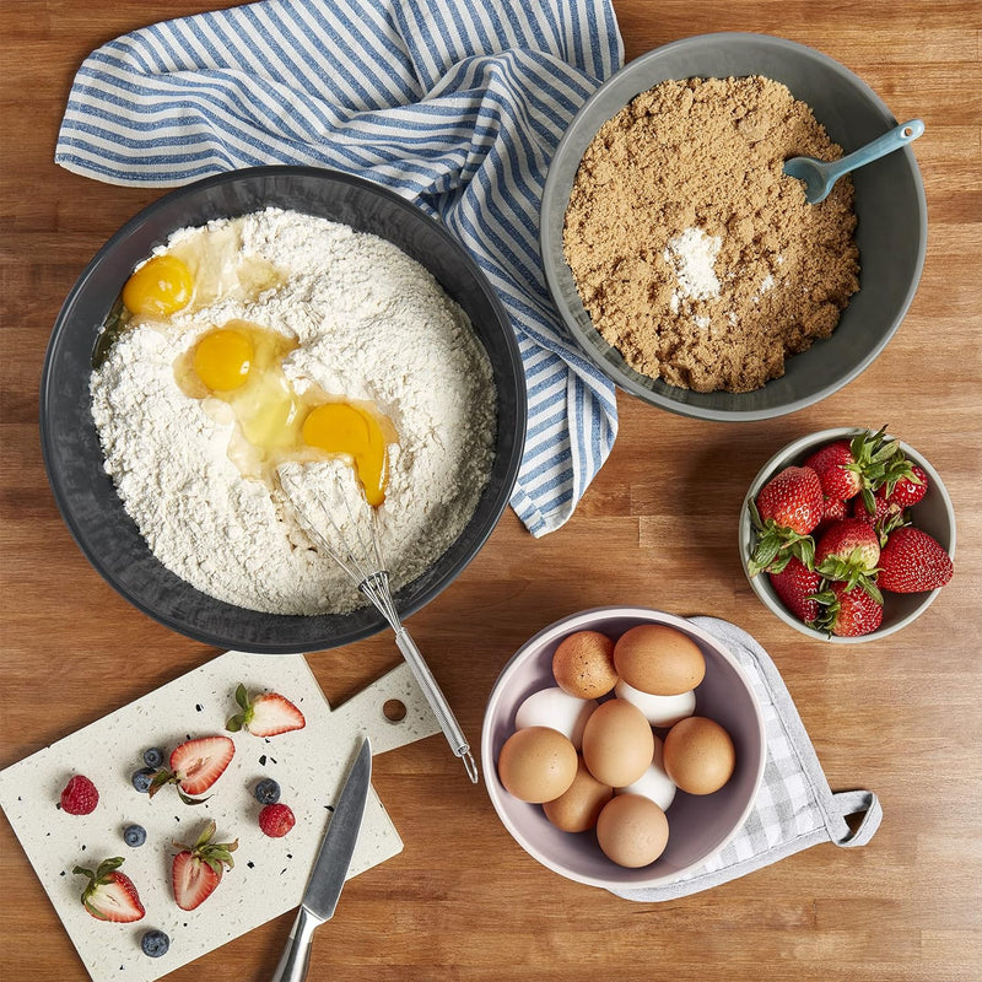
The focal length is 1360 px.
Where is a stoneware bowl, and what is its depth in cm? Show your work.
Location: (85, 447)
Edge pixels: (103, 576), (420, 211)
Apparent span = √((420 − 103)² + (576 − 211)²) = 483 px
True span ≈ 30.4 cm
Distance = focal length × true span ÷ apparent span = 1360 × 30.4 ÷ 483 = 85.6 cm
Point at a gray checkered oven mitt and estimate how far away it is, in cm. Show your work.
Location: (780, 792)
Edge pixels: (765, 866), (767, 654)
Apparent span = √((767 − 765)² + (866 − 654)²) = 212 px
True span ≈ 14.5 cm
Distance = focal length × true span ÷ apparent span = 1360 × 14.5 ÷ 212 = 93.0 cm
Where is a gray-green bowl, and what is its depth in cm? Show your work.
Location: (875, 217)
Edge pixels: (665, 44), (853, 376)
Apparent span = √((853 − 665)² + (376 − 44)²) = 382 px
True span ≈ 23.7 cm
Distance = focal length × true span ÷ apparent span = 1360 × 23.7 ÷ 382 = 84.4 cm
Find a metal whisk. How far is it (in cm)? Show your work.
Location: (373, 587)
Edge pixels: (285, 469), (476, 781)
Apparent span = √((476 − 285)² + (781 − 469)²) = 366 px
True span ≈ 23.3 cm
Distance = focal length × true span ÷ apparent span = 1360 × 23.3 ÷ 366 = 86.6 cm
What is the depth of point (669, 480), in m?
0.93
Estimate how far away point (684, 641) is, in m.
0.86
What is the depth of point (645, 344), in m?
0.85
